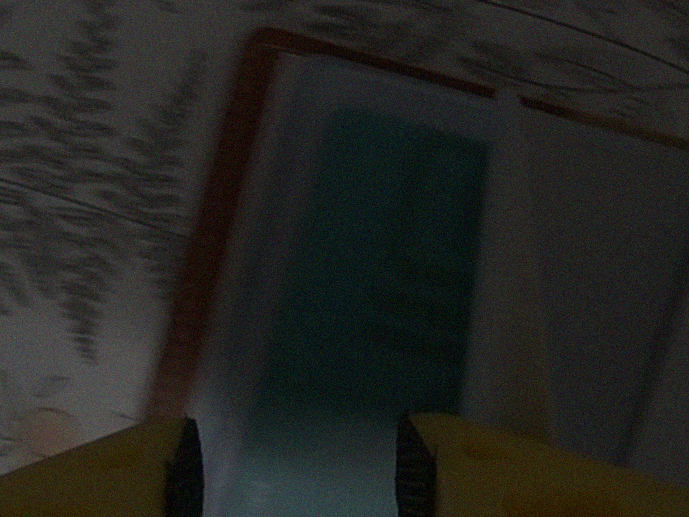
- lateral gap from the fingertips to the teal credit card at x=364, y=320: 1.1 cm to the right.
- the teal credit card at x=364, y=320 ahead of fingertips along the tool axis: 3.2 cm.
